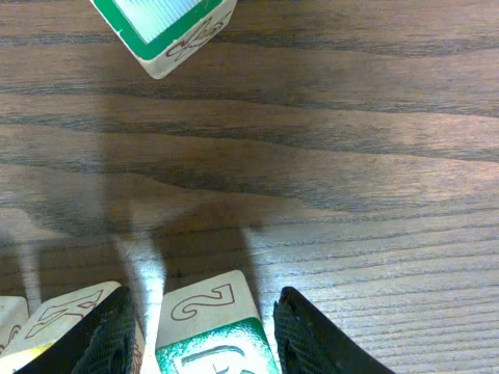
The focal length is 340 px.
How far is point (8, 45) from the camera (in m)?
0.102
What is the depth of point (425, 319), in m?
0.126
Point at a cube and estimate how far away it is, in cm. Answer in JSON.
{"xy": [163, 27], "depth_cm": 7.5}
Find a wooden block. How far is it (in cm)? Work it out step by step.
Position in the image: (212, 338)
Endpoints: (156, 354), (260, 320)
Span in pixels = √((260 − 156)² + (354 − 320)²) = 109 px
True span ≈ 2.9 cm
Distance from the camera = focal length × true span / span in pixels = 340 × 2.9 / 109 = 9.0 cm
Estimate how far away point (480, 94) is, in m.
0.111
